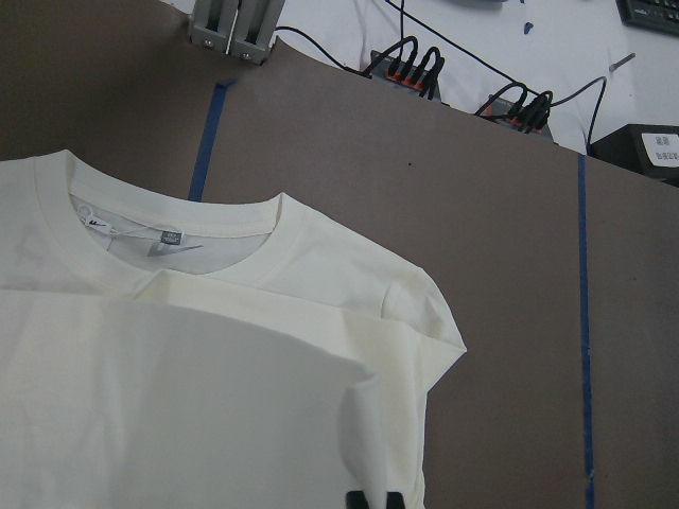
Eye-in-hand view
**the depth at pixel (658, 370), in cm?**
52.6 centimetres

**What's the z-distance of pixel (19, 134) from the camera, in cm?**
35.6 centimetres

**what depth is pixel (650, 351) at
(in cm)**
52.9 centimetres

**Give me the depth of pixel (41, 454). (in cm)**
31.0 centimetres

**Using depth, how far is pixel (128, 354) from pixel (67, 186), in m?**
0.131 metres

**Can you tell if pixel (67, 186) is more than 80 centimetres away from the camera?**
No

